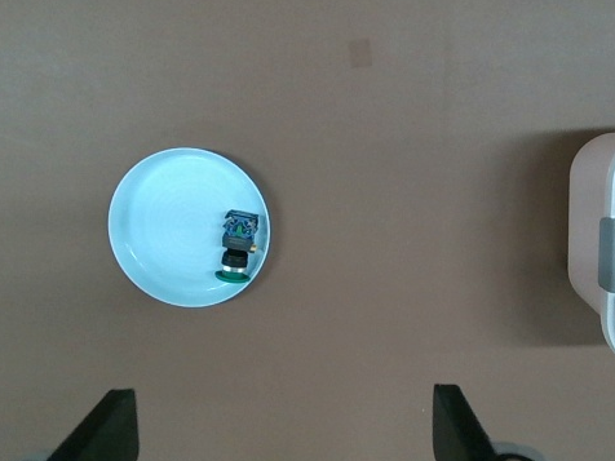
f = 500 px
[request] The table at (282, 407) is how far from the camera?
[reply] 0.628 m
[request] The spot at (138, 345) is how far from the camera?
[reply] 0.620 m
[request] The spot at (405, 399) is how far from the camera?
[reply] 0.617 m
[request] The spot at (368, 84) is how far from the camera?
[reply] 0.542 m
